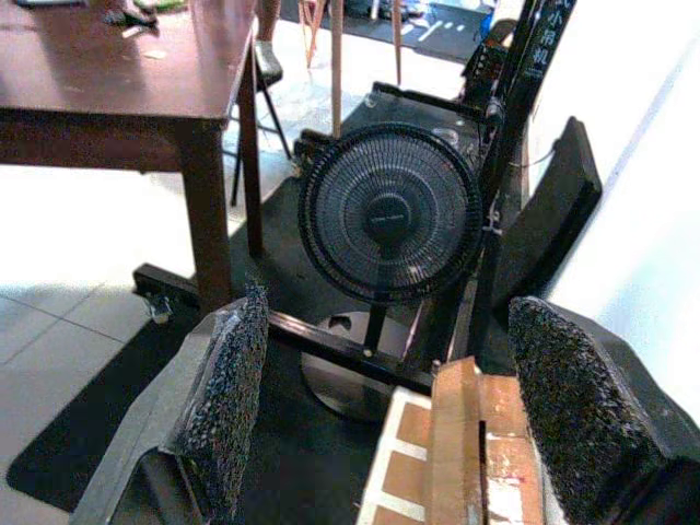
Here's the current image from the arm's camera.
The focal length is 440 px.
[request] What's nearer the camera in this picture, pixel (673, 479) or pixel (456, 322)?
[reply] pixel (673, 479)
[request] dist pixel (640, 106) to pixel (406, 487)?
[reply] ~87.5 cm
[request] Now determine: pixel (471, 488) or pixel (640, 106), which is farther from the camera?
[reply] pixel (640, 106)
[request] is pixel (406, 487) closer than 100 cm to the camera
Reply YES or NO.
[reply] YES
[request] What's the camera's distance to pixel (251, 117)?
[reply] ~112.0 cm
[request] How far does pixel (450, 340) lie from the point of view of this shot?
[reply] ~106.5 cm
